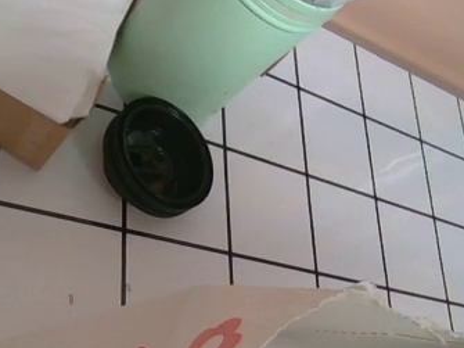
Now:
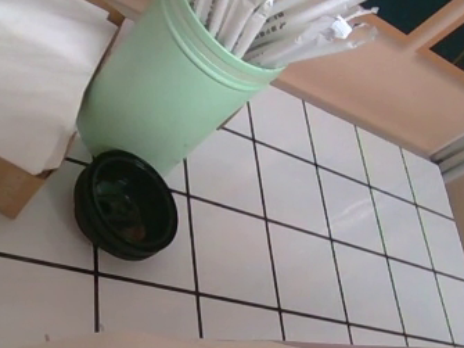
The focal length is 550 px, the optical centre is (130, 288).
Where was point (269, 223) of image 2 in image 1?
[310, 179]
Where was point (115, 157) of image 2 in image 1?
[149, 104]
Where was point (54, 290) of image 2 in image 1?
[80, 247]
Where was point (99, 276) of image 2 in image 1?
[126, 233]
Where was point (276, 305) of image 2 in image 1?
[313, 268]
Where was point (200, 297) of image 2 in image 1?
[233, 257]
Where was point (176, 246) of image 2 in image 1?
[210, 202]
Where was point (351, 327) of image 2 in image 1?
[390, 293]
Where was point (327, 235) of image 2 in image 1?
[372, 193]
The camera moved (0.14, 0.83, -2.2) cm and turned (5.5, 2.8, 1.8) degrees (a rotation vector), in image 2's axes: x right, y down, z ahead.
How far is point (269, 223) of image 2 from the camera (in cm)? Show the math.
In image 1: (310, 179)
Lens distortion: small
Corrected for the turn = (310, 179) rotated by (-5.5, -2.8, -1.8) degrees = (276, 229)
Disparity in x = 276 - 269 = 7 px, too small to triangulate
Depth by eye ~ 56.9 cm
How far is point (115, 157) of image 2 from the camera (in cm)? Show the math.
In image 1: (149, 104)
Lens distortion: small
Corrected for the turn = (149, 104) rotated by (-5.5, -2.8, -1.8) degrees = (117, 161)
Disparity in y = 161 - 157 = 4 px, too small to triangulate
Depth by eye ~ 43.9 cm
